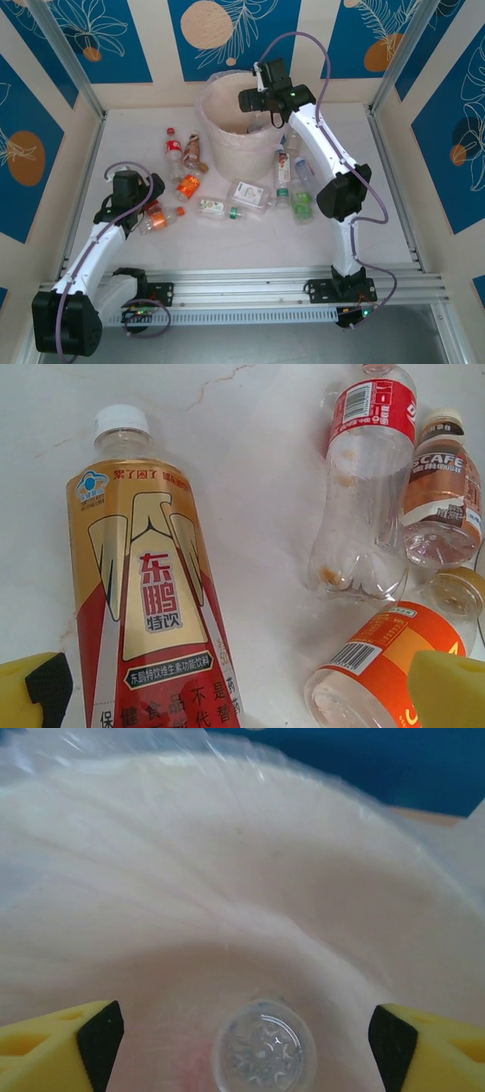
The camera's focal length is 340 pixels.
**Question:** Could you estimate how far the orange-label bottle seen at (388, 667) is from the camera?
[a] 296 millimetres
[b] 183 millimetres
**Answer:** b

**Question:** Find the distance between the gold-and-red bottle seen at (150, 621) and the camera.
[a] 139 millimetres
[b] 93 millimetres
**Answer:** a

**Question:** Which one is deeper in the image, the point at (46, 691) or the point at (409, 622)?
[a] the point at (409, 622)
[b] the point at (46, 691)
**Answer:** a

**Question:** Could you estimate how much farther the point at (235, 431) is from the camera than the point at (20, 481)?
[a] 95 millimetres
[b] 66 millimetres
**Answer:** b

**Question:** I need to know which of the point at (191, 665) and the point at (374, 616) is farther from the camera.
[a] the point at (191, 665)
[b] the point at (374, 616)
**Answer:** b

